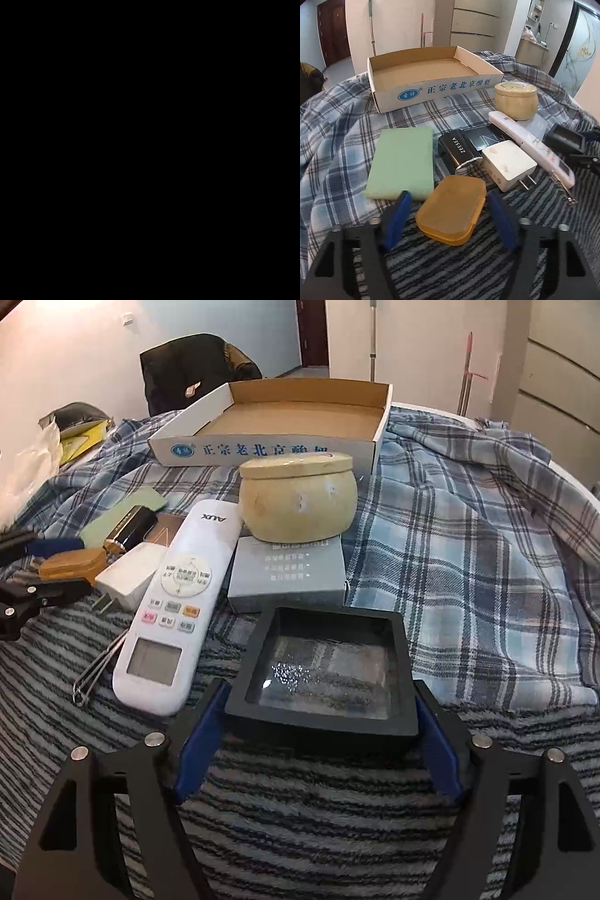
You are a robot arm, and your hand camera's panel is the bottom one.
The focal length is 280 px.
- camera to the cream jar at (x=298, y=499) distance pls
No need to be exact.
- 0.14 m
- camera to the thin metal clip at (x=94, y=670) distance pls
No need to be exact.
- 0.11 m
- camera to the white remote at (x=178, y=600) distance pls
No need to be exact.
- 0.14 m
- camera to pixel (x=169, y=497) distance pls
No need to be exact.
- 0.25 m
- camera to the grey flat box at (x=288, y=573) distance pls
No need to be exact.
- 0.15 m
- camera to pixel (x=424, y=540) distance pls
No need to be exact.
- 0.18 m
